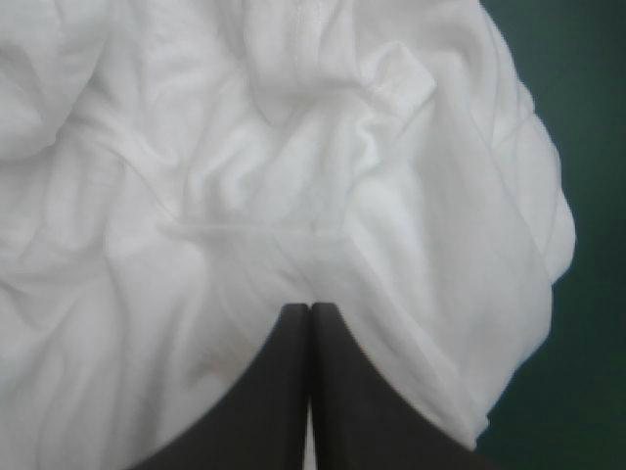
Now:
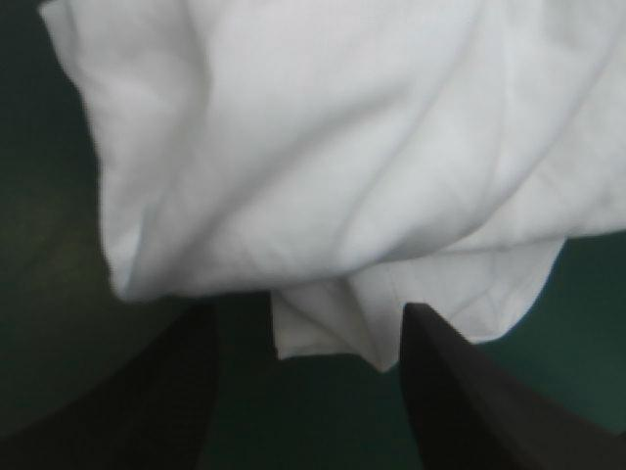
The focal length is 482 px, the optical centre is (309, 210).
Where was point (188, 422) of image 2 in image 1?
on the gripper
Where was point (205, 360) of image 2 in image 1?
on the gripper
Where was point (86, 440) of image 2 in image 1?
on the gripper
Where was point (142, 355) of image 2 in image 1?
on the gripper
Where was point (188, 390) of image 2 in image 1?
on the gripper
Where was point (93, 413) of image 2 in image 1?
on the gripper
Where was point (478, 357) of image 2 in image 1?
on the gripper
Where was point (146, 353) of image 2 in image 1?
on the gripper
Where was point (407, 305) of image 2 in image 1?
on the gripper
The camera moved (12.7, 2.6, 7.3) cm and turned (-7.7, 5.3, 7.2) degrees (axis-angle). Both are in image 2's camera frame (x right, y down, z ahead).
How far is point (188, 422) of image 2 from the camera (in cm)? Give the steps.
In image 1: it moves with the camera, so can't triangulate
Depth ≈ 9.5 cm
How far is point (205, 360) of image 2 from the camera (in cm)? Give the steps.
In image 1: it moves with the camera, so can't triangulate
Depth ≈ 10.6 cm
